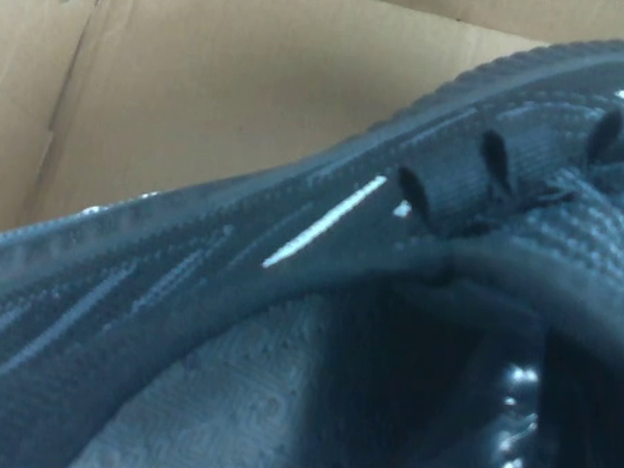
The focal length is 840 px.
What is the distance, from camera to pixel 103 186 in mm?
330

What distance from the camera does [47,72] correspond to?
0.32 m

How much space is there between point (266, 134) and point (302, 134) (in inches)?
0.56

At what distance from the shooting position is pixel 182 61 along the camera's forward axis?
334mm

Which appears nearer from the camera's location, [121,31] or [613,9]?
[613,9]

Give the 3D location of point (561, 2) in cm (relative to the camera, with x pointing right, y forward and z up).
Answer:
(8.4, 28.9, 7.8)

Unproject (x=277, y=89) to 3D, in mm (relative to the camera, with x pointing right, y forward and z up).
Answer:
(-13, 330, 57)

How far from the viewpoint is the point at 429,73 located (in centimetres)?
32.6

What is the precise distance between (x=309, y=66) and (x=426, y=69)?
0.04m

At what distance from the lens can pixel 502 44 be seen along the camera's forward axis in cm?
32.4

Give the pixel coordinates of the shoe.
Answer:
(203,339)

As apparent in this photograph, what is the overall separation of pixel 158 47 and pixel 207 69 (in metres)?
0.02

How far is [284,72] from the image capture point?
33.0 cm

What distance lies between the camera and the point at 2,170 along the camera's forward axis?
30.1 cm

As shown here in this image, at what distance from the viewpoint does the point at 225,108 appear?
0.33 m

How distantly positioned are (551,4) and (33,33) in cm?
18.1

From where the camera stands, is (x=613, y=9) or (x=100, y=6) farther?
(x=100, y=6)
